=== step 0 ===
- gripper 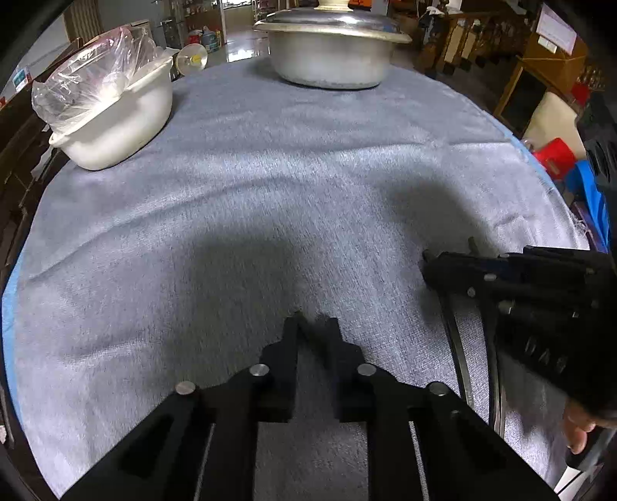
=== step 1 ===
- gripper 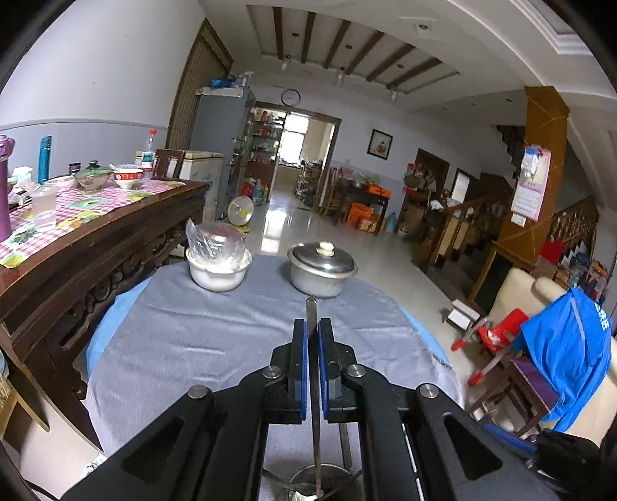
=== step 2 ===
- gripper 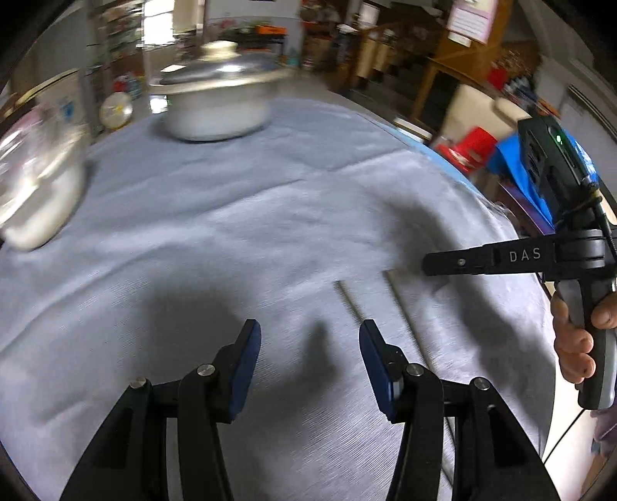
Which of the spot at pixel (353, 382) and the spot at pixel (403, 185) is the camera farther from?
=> the spot at pixel (403, 185)
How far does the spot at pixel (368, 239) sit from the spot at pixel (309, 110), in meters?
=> 0.328 metres
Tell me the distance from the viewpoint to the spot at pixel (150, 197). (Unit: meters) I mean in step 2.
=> 0.211 metres
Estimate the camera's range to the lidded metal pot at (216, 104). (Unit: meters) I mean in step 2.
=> 0.230 metres
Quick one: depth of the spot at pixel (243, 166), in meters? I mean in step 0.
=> 0.178 metres
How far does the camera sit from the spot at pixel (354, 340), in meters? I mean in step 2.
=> 0.162 metres
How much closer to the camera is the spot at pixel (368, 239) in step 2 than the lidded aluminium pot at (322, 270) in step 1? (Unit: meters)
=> 0.432 metres
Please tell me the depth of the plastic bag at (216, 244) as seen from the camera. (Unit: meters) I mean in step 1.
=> 0.540 metres
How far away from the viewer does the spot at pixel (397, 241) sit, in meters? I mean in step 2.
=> 0.222 metres
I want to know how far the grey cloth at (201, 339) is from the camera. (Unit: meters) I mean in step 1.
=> 0.432 metres
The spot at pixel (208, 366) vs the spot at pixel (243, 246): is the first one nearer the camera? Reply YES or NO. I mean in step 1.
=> YES
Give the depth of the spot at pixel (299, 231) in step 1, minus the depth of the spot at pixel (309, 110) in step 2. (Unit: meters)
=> 2.998 metres
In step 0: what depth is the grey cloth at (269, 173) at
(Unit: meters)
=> 0.175 metres
